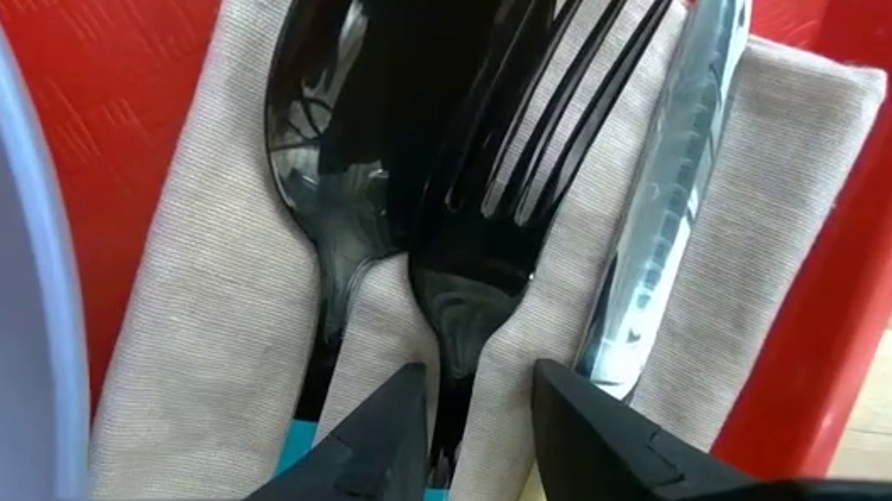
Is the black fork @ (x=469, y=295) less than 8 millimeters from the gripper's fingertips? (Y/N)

N

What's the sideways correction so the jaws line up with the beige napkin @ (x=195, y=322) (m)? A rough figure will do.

Left 0.05 meters

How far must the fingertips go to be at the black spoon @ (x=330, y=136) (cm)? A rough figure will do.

~5 centimeters

